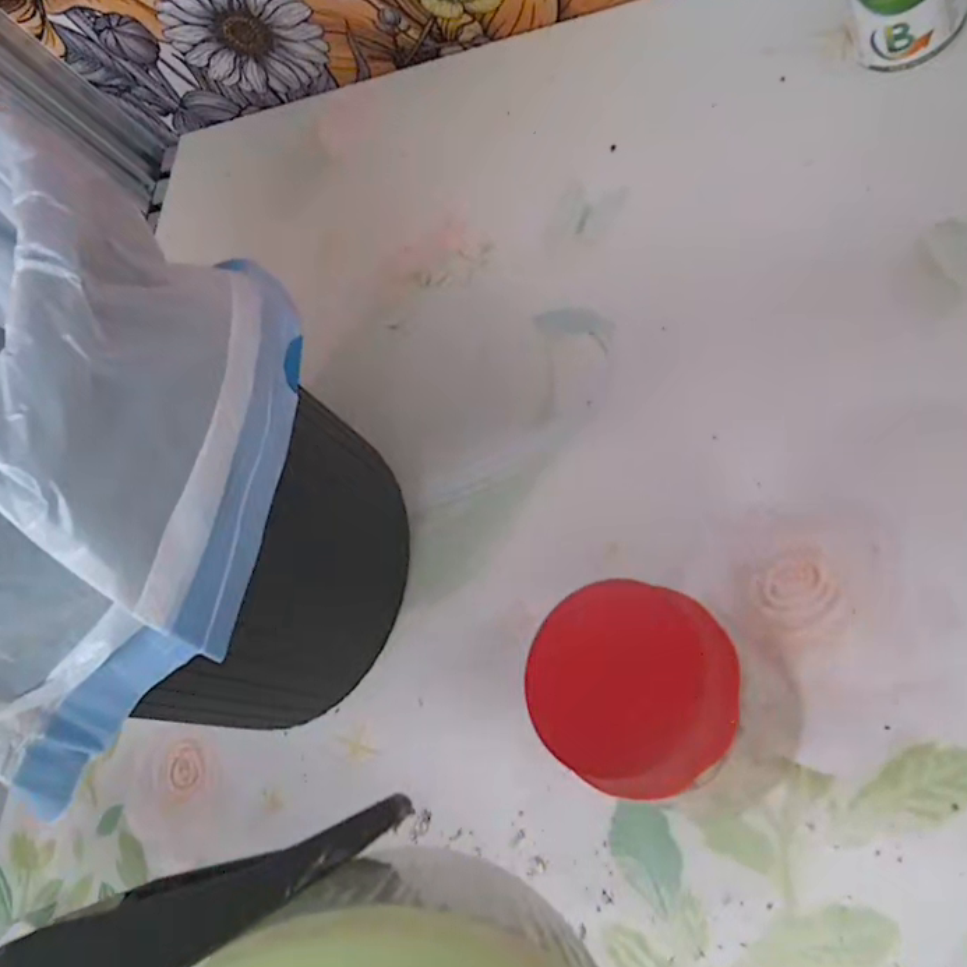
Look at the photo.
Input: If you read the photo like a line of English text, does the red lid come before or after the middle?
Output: after
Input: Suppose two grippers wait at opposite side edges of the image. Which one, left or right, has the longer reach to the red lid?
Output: left
